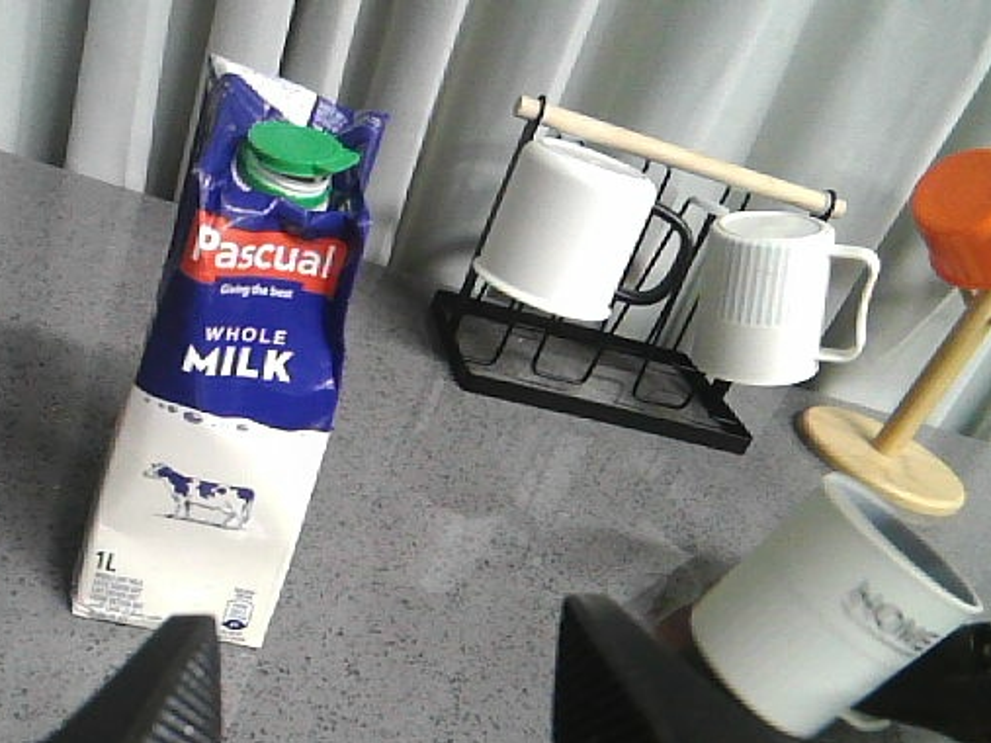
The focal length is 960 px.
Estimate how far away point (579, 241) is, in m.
0.58
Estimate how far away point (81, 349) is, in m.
0.52
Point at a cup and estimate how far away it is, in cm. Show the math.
Location: (845, 595)
Endpoints: (761, 546), (888, 678)
Size in the image = √((888 - 761)² + (678 - 546)²) = 183 px
True size ≈ 7.7 cm
Depth = focal length · true size / size in the image = 960 · 7.7 / 183 = 40.4 cm
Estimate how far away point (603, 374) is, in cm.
73.8
